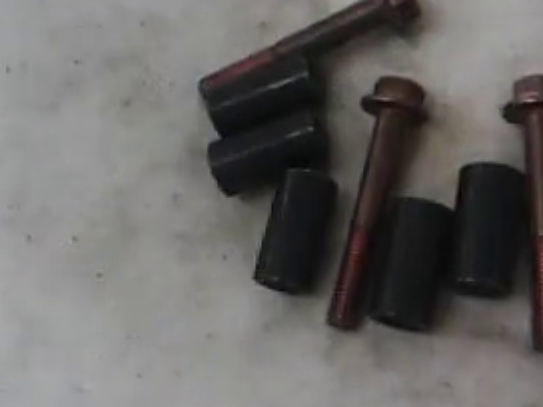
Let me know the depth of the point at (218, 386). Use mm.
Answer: 289 millimeters.
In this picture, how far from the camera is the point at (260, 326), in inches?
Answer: Estimated at 11.5 inches.
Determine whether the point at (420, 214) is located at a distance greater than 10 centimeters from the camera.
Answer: Yes
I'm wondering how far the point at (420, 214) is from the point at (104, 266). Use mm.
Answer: ~108 millimeters
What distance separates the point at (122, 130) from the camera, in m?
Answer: Looks like 0.336 meters.
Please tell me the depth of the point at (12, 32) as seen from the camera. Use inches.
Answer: 14.5 inches or so.
